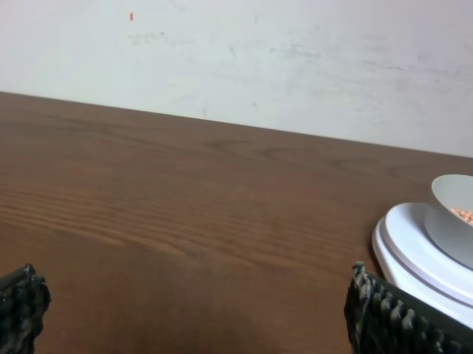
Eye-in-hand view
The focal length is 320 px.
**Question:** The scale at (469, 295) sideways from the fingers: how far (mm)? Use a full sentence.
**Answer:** To be in line with the scale at (469, 295), the fingertips should slide 233 mm to the right.

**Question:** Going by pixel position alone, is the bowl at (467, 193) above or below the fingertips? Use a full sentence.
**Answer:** The bowl at (467, 193) appears above the fingertips in the picture.

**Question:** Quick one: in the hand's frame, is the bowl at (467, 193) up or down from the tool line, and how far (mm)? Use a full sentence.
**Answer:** The up/down move of the end effector in its own frame that lines it up with the bowl at (467, 193) is 95 mm down.

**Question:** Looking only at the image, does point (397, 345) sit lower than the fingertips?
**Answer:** Yes.

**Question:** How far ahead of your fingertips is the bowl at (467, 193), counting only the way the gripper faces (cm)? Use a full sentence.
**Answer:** Ignoring sideways offset, the bowl at (467, 193) is ahead of the fingertips along the gripper's axis by 23.1 cm.

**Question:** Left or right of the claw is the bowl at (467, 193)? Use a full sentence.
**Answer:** With the gripper as reference, the bowl at (467, 193) sits to the right.

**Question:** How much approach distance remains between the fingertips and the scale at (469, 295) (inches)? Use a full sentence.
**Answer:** The forward offset of the scale at (469, 295) from the gripper's fingertips along the gripper's pointing direction is 5.1 in.

